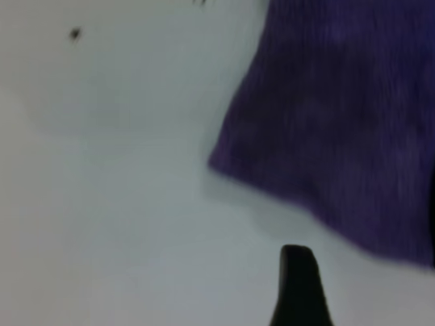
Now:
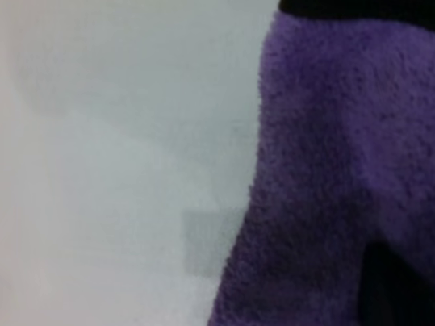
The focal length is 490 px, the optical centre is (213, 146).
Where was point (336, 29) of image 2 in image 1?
out of view
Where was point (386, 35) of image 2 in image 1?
out of view
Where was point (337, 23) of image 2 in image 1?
out of view
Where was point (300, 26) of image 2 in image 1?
out of view
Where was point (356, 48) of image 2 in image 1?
out of view
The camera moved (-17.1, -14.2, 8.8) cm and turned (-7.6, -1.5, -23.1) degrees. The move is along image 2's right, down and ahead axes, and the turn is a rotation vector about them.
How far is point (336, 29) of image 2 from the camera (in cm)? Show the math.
In image 1: out of view, so can't triangulate
Depth by eye ≈ 12.6 cm
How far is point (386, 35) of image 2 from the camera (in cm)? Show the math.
In image 1: out of view, so can't triangulate
Depth by eye ≈ 12.3 cm
